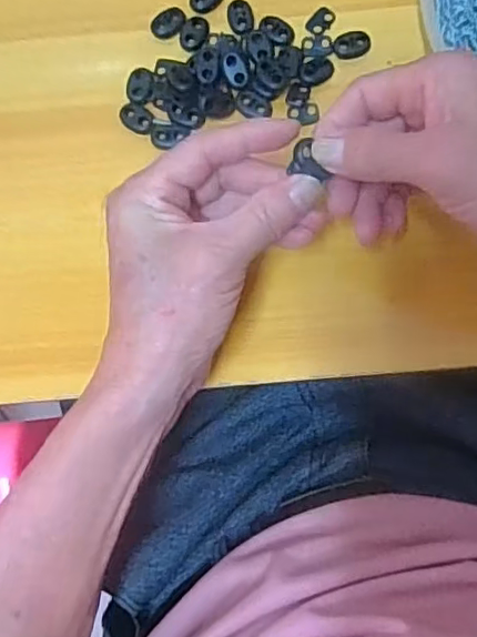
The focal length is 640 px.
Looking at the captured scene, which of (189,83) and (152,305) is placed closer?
(152,305)

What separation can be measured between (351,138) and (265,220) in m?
0.052

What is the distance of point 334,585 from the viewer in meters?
0.294

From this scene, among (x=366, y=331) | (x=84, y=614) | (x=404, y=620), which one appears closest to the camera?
(x=404, y=620)

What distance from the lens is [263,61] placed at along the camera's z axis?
368 mm

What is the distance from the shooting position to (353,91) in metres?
0.294

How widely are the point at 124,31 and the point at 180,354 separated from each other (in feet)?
0.707

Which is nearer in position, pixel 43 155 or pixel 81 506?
pixel 81 506

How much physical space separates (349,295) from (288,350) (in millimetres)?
46

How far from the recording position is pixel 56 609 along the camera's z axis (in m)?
0.291

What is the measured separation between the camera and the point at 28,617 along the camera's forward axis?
0.284 metres

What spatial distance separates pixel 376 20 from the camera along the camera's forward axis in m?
0.377

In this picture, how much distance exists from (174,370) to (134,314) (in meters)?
0.030

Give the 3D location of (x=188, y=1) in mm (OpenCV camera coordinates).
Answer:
(-30, -190, 384)

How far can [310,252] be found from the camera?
35.8 centimetres

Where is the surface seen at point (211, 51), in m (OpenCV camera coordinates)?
(-0.016, -0.154, 0.369)

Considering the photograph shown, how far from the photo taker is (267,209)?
0.951 ft

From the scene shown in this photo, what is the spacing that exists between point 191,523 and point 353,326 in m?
0.147

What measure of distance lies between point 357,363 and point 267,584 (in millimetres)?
122

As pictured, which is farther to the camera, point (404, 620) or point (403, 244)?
point (403, 244)

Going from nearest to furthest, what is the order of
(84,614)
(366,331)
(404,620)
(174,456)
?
1. (404,620)
2. (84,614)
3. (366,331)
4. (174,456)

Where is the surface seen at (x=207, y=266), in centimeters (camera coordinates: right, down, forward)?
(-1.3, -2.3, 28.1)

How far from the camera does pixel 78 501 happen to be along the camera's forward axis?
290 millimetres
